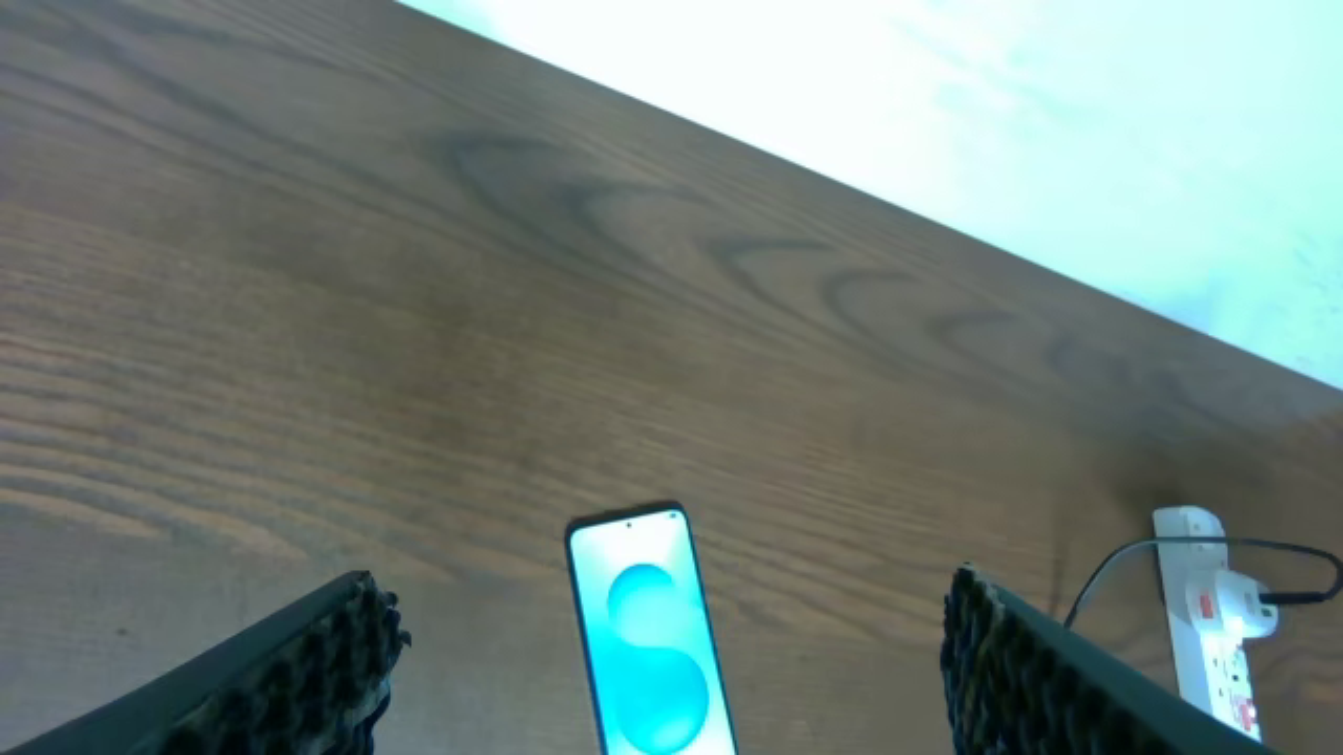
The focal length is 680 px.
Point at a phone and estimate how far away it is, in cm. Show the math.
Pixel: (647, 661)
Endpoints: (584, 651), (709, 626)
Apparent size = sqrt((709 - 584)^2 + (651 - 626)^2) = 127 px
Real size: about 7.4 cm
Distance = focal length * real size / apparent size = 680 * 7.4 / 127 = 39.6 cm
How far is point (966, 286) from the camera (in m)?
0.586
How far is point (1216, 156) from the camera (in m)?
0.491
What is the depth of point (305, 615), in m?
0.079
